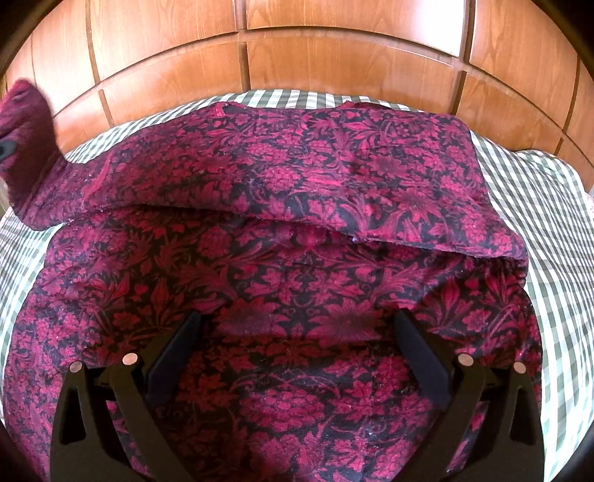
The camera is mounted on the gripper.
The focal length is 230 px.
[request] How far is point (450, 146) away from the glossy wooden panelled headboard @ (334, 56)?
[reply] Point (450, 146) and the glossy wooden panelled headboard @ (334, 56) are 269 millimeters apart.
[request] Let me know the depth of the glossy wooden panelled headboard @ (334, 56).
[reply] The glossy wooden panelled headboard @ (334, 56) lies at roughly 269 millimeters from the camera.
[request] I'd like to know how much farther point (450, 146) is than point (330, 426) from where the camera is.
[reply] How much farther point (450, 146) is than point (330, 426) from the camera: 73 millimeters.
[request] Compute the depth of point (325, 245) in camera coordinates.
[reply] Point (325, 245) is at a depth of 117 millimeters.
[request] need distance point (215, 79) to point (485, 286)
[reply] The Euclidean distance from point (215, 79) to point (485, 286) measures 467 millimeters.
